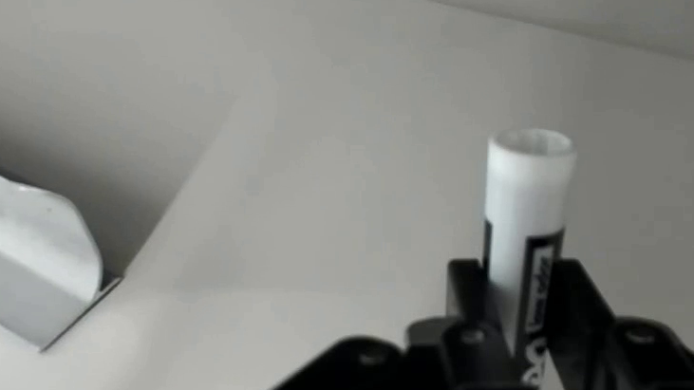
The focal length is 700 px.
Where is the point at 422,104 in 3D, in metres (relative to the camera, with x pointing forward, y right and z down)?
(0.352, 0.039, -0.045)

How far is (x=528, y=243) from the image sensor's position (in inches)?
5.78

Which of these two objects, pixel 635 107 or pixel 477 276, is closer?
pixel 477 276

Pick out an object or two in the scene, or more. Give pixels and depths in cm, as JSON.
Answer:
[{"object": "black marker", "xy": [523, 242], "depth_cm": 14.7}]

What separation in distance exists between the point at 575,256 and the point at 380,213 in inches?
3.24

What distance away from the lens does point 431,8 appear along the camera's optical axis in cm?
42.3

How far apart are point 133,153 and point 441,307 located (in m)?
0.171

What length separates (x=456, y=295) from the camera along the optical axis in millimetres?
148

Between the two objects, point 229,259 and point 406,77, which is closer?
point 229,259

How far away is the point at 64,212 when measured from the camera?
24.8cm

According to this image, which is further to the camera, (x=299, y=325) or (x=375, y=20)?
(x=375, y=20)

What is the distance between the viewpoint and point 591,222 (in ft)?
0.933

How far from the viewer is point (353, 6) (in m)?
0.430

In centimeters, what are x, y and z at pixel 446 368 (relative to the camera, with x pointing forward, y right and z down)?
(11.7, 1.7, 3.0)

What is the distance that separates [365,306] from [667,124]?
0.178 metres

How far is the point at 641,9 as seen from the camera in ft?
1.277

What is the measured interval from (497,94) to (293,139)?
0.350ft

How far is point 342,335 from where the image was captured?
25.2 cm
